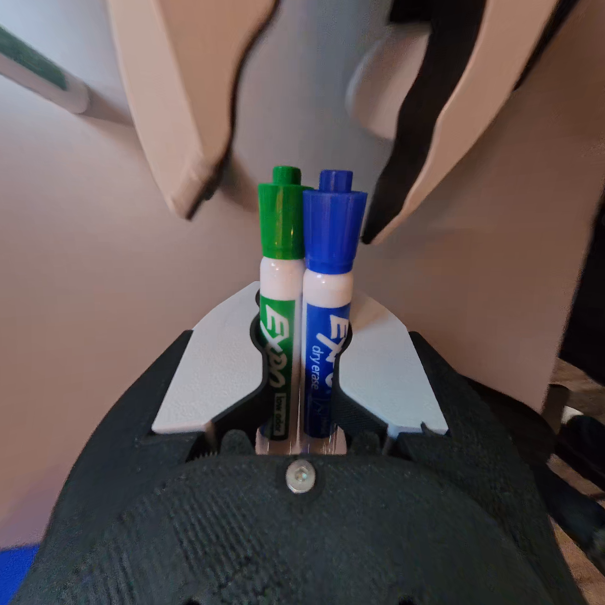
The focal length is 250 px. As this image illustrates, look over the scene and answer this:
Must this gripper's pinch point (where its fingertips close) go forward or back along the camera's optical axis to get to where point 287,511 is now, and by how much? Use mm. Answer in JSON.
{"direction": "back", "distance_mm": 99}

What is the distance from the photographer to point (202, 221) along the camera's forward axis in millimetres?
170

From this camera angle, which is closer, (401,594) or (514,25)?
(401,594)

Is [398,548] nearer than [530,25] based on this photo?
Yes

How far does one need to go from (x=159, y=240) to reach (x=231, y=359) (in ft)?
0.429

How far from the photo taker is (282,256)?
0.083 meters

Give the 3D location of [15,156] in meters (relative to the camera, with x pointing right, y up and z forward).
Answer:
(-0.170, 0.086, 0.150)

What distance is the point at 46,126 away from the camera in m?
0.147

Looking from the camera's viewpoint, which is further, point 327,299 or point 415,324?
point 415,324

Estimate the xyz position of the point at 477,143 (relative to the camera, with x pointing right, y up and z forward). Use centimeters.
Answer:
(11.6, 10.5, 16.8)

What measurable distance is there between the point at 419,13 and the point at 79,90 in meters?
0.169

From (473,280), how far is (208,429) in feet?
0.690

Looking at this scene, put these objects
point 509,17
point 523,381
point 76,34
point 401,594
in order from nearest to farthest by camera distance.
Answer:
point 401,594
point 509,17
point 76,34
point 523,381

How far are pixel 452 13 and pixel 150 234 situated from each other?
17.7 cm

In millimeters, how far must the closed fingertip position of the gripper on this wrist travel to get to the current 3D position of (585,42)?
230

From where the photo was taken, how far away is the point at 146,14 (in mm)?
38

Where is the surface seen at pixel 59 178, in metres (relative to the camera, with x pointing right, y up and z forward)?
(-0.149, 0.076, 0.155)

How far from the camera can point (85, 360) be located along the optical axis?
19.2 centimetres

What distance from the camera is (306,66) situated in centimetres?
14.9

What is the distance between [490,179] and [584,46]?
8.7 cm

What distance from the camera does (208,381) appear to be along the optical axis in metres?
0.073

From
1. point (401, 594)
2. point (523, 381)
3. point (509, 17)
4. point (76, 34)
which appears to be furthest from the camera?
point (523, 381)

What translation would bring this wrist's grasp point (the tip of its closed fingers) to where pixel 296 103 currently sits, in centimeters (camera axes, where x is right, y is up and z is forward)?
(-0.4, 11.2, 0.9)

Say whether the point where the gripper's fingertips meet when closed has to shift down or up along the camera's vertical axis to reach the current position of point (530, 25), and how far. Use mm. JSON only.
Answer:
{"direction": "up", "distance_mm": 59}

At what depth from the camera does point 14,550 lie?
0.237 metres

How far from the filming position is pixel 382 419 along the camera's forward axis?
0.064m

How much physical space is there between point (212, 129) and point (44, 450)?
302 millimetres
